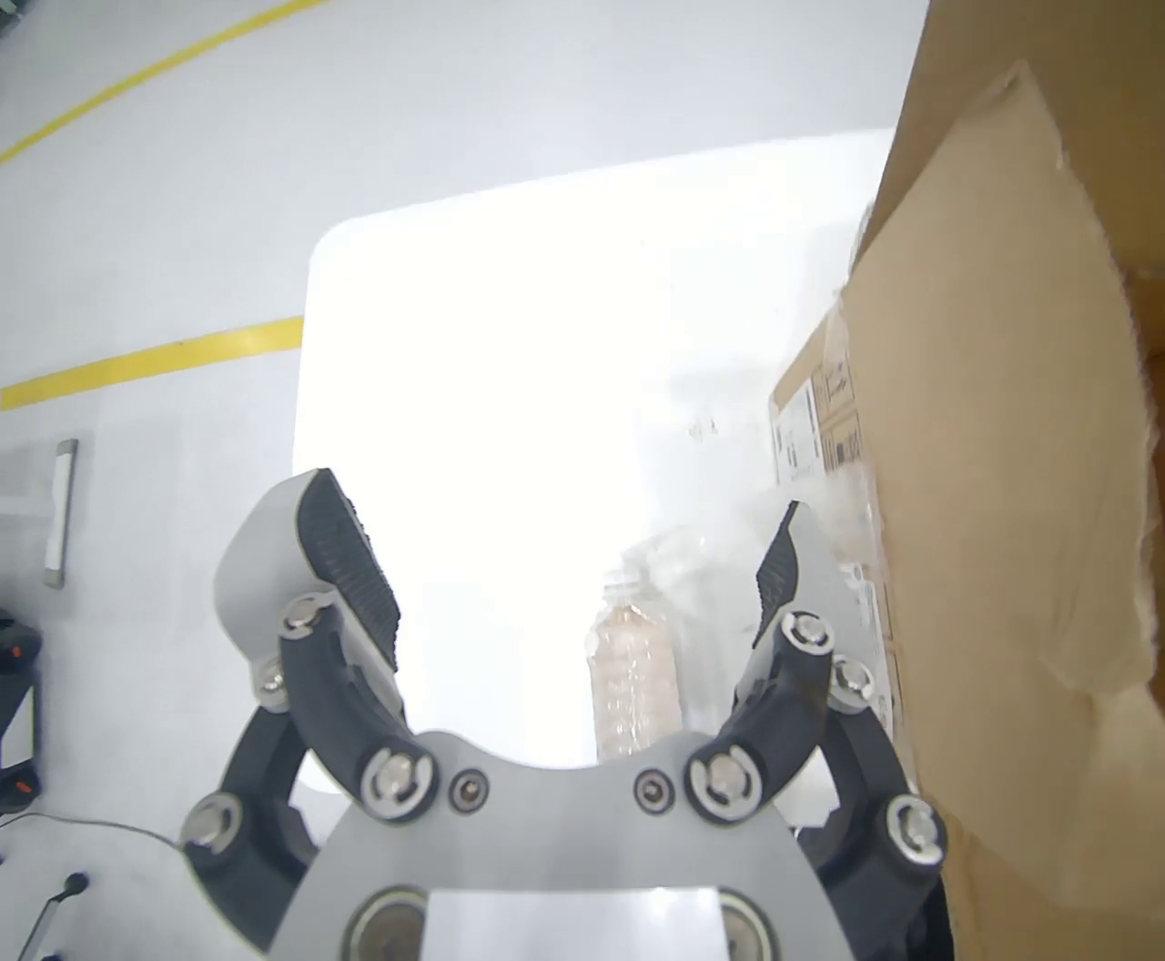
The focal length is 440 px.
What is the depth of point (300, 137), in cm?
138.4
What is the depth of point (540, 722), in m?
0.36
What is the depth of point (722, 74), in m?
1.16
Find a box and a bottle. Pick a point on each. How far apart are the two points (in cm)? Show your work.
Box: pixel (1000, 454), depth ≈ 12.1 cm
Bottle: pixel (632, 672), depth ≈ 32.0 cm
Gap across the image ≈ 16.8 cm
Depth gap = 32.0 − 12.1 = 19.9 cm
Straight-line distance = √(gap across the image² + depth gap²) = √(16.8² + 19.9²) = 26.0 cm
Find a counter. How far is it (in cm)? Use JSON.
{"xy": [511, 362], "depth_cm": 42.0}
